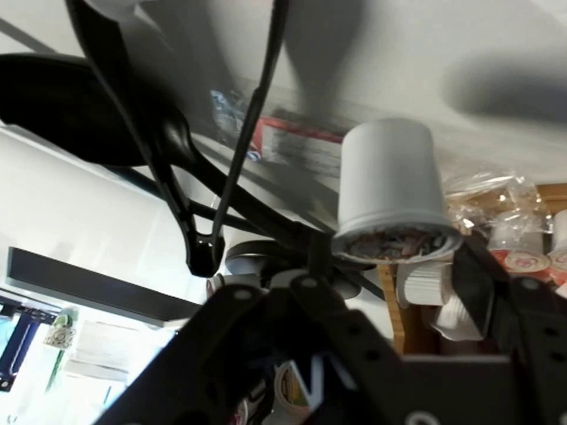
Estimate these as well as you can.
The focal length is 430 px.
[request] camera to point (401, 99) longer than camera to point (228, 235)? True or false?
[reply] false
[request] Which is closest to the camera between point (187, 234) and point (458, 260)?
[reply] point (458, 260)
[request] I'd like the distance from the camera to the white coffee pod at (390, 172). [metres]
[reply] 0.164 meters
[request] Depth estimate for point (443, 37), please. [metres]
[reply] 0.160 meters
